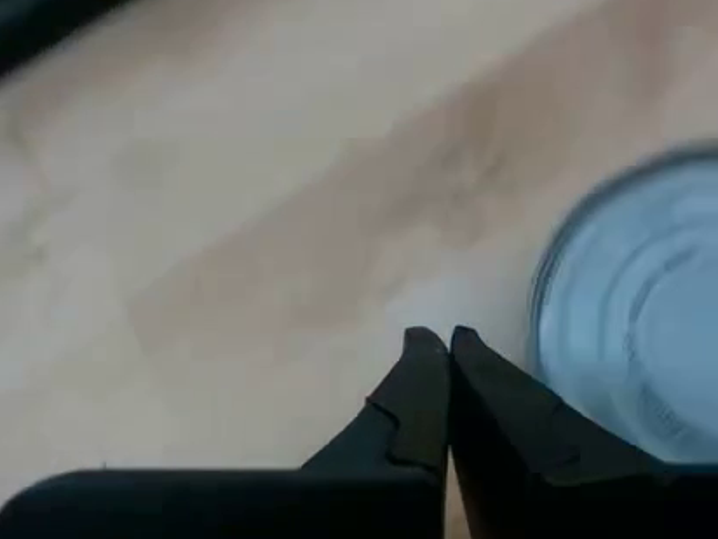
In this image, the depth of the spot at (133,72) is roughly 19.8 cm.
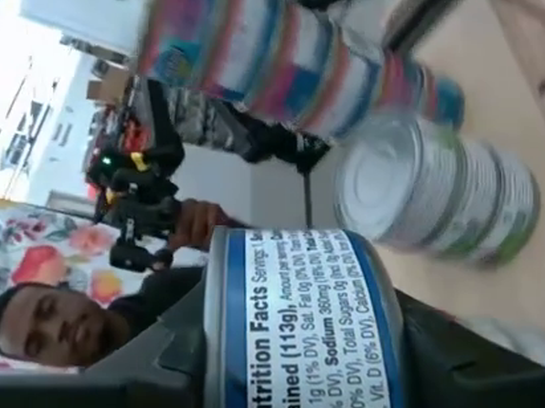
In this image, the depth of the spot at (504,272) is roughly 27.6 cm.
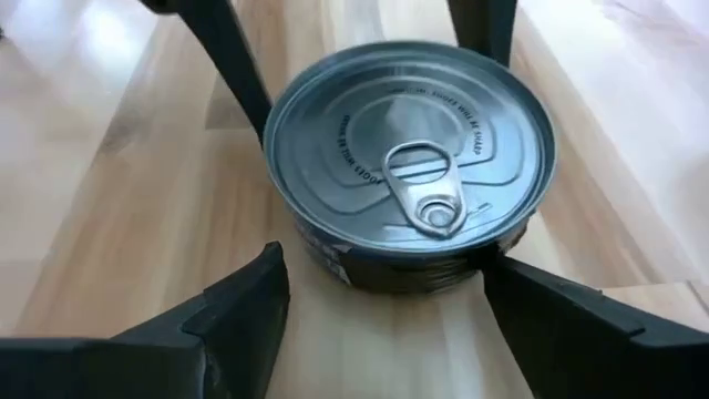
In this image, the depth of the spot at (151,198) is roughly 14.4 cm.
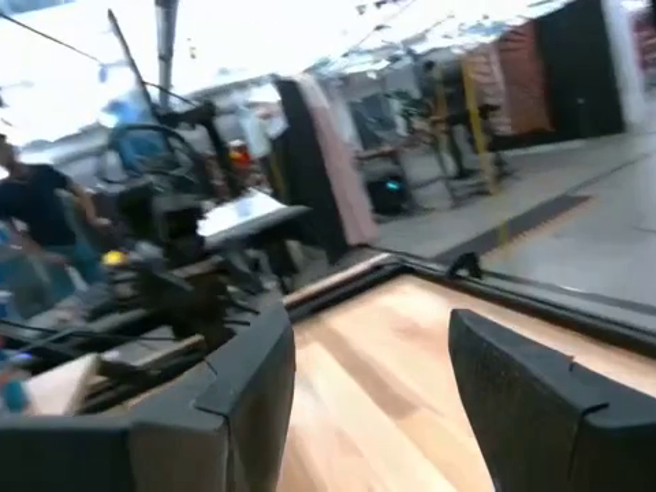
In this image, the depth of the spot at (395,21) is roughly 492.5 cm.
